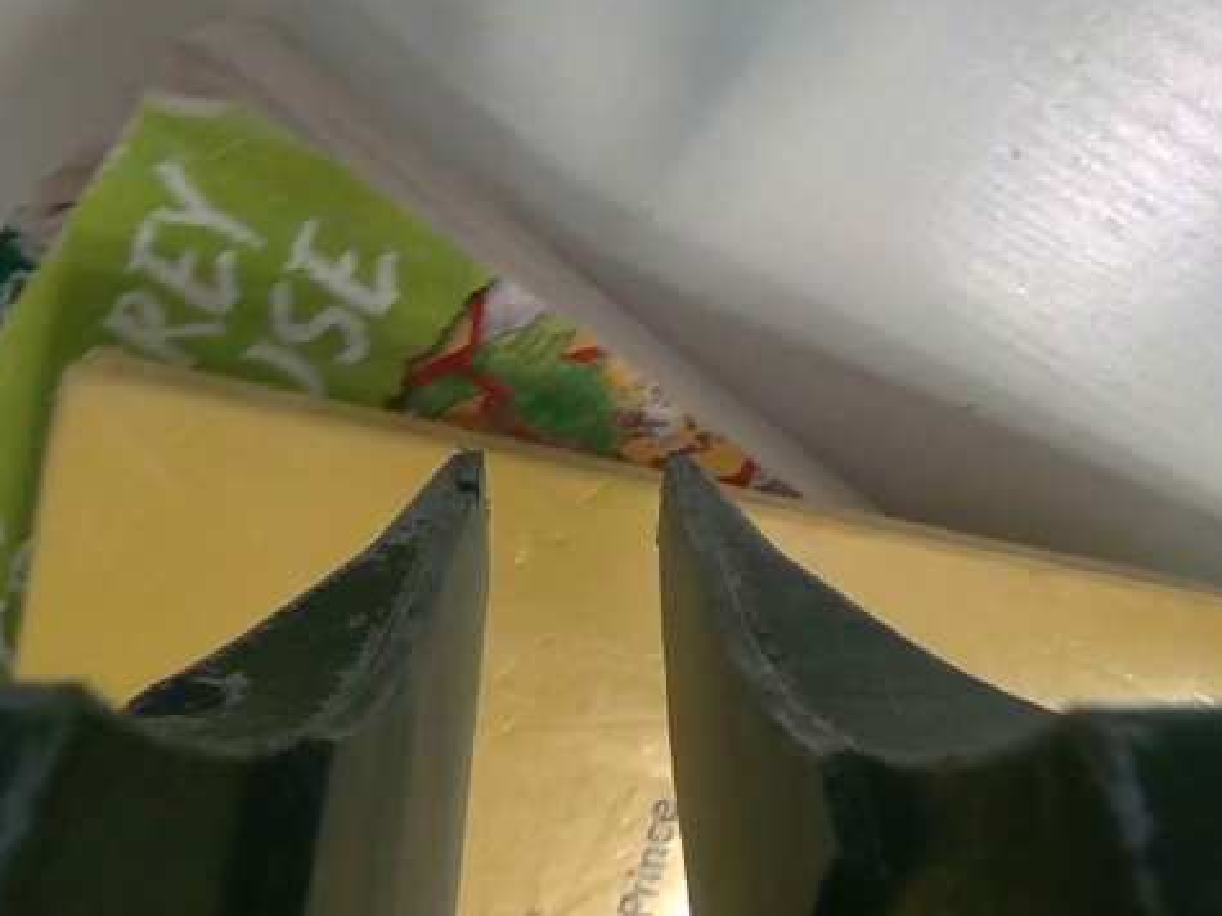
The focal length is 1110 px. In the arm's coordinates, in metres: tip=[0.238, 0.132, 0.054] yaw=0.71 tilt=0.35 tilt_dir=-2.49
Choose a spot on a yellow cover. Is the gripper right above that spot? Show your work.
Yellow cover: at (225, 485)
Going straight down, the gripper lands at: (620, 365)
Offset right in the image ~ -0.051 m
Offset up in the image ~ -0.013 m
Image right, in the arm's axes = (cos(yaw), sin(yaw)) = (cos(0.71), sin(0.71)) = (0.758, 0.652)
Image up, in the arm's axes = (-sin(yaw), cos(yaw)) = (-0.652, 0.758)
Move = offset right * image right + offset up * image up = -0.051 * (0.758, 0.652) + (-0.013) * (-0.652, 0.758) = (-0.030, -0.043) m
New position = tip + move = (0.238, 0.132) + (-0.030, -0.043) = (0.208, 0.089) m
Length of the move = sqrt((-0.030)**2 + (-0.043)**2) = 0.052 m
Lined up (within 0.02 m)? 0.052 >= 0.02, so no
